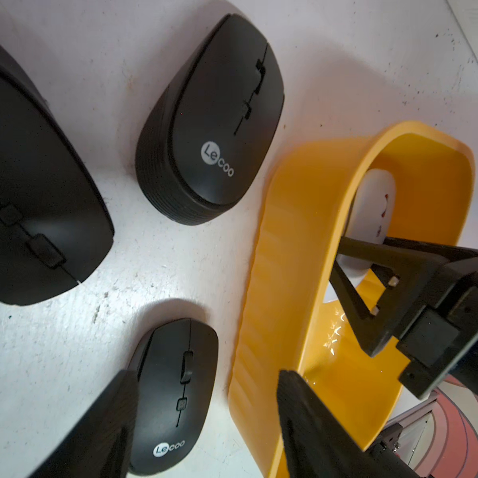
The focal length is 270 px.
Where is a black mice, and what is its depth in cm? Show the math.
Location: (208, 132)
Opposite edges: (162, 212), (266, 39)
Size in the image = sqrt((266 - 162)**2 + (212 - 39)**2) = 202 px
Real size ~ 9.8 cm
Depth = focal length * real size / size in the image = 270 * 9.8 / 202 = 13.1 cm
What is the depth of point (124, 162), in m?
0.132
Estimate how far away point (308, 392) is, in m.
0.079
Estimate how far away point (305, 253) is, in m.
0.145
